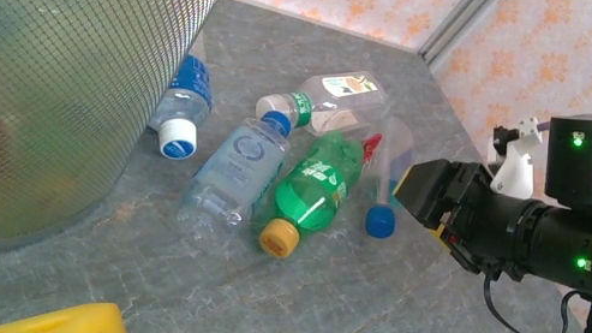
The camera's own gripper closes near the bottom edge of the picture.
Fingertips to the orange cap at 277,239: how far? Answer: Approx. 30.2 centimeters
How far is the fingertip position from the blue cap at 380,219? Answer: Approx. 38.4 centimeters
The green bottle closer than 20 centimeters to the fingertips? Answer: No
